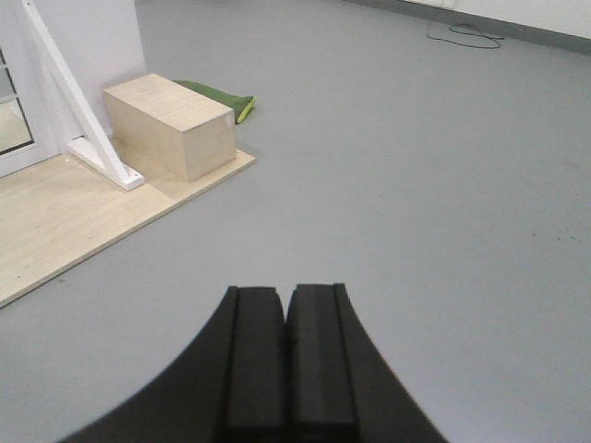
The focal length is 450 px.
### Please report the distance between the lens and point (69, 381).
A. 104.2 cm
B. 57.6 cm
A

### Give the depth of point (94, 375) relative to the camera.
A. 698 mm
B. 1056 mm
B

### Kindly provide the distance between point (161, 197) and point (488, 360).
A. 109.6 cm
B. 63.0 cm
A

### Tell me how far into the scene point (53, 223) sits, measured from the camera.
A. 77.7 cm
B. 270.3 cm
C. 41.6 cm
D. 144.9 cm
D

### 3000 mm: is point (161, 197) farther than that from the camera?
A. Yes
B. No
B

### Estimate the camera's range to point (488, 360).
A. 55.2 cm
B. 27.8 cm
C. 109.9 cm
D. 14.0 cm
C

